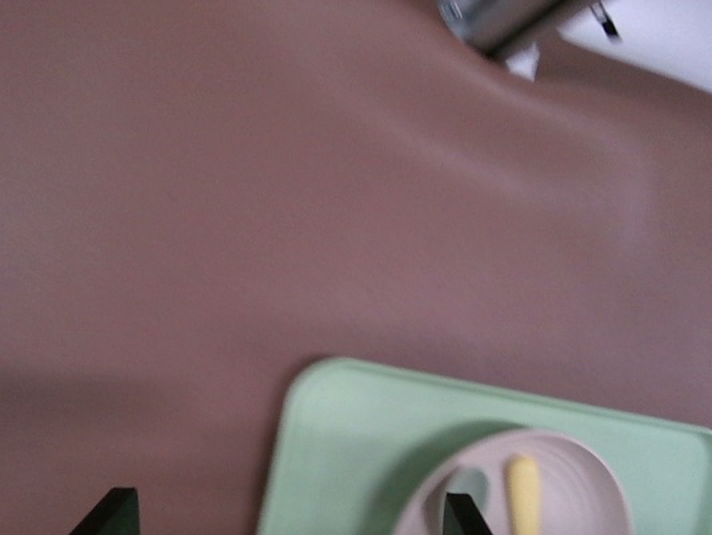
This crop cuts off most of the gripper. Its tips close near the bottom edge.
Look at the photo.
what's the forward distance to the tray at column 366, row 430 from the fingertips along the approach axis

About 162 mm

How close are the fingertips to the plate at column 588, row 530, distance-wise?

About 297 mm

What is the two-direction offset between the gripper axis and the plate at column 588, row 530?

Right: 200 mm, down: 102 mm

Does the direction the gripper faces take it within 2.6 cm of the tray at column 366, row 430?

No

